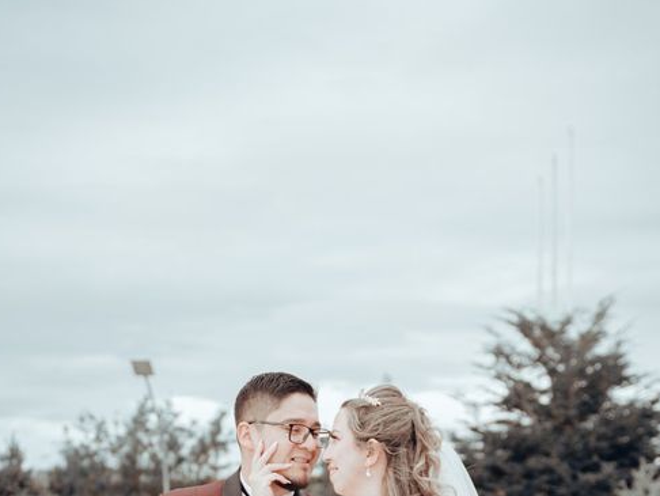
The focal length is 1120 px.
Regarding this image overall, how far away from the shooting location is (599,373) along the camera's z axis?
2599cm

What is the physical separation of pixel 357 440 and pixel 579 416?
22.0m

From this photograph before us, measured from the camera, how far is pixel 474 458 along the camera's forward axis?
25732 millimetres

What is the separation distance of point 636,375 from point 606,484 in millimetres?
3147

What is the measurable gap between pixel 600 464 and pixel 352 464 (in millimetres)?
21143

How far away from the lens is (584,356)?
85.5 ft

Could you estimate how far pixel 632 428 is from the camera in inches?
999

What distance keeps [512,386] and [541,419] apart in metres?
1.05

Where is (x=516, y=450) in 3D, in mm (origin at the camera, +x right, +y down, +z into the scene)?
(4279, 4638, 25636)

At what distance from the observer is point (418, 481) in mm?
4784

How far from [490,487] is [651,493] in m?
7.73

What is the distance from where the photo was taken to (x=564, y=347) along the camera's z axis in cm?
2615

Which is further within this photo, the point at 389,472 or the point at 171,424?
the point at 171,424

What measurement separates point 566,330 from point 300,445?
2272cm

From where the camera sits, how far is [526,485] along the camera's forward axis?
24881 millimetres

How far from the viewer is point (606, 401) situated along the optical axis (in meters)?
26.0

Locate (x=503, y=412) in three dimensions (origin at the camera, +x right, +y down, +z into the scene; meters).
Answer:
(4.15, 3.94, 26.80)

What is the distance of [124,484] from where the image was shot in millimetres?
25116

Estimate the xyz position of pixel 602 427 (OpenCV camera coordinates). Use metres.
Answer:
(6.11, 4.02, 25.10)

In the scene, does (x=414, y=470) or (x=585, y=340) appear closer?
(x=414, y=470)

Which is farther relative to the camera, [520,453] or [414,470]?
[520,453]
